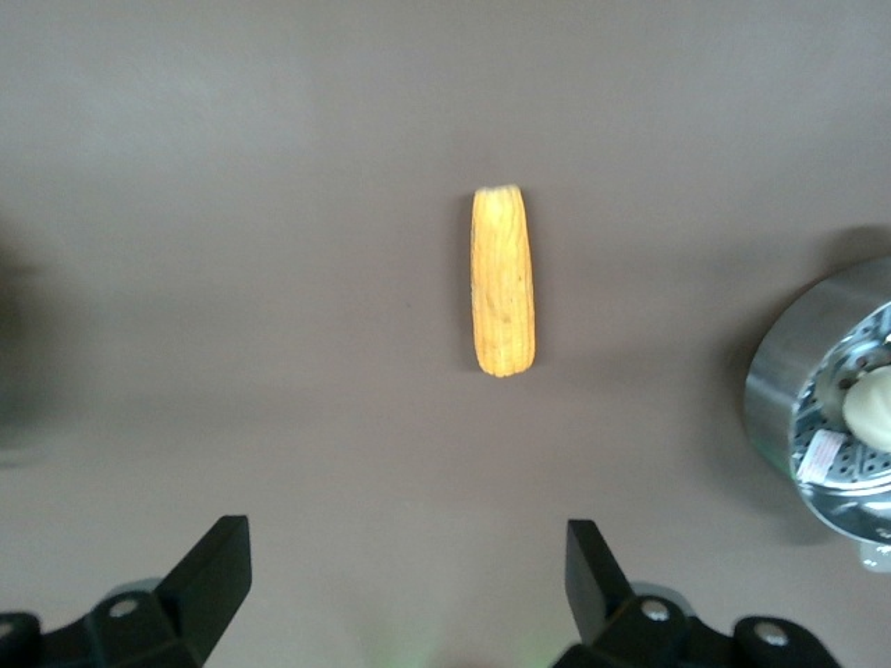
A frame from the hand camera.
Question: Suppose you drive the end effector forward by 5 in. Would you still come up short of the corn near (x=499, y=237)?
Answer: Yes.

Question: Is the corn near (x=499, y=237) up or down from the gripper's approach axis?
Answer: Up.

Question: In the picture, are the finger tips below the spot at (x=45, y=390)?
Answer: Yes.

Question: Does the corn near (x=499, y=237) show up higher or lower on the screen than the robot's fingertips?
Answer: Higher.

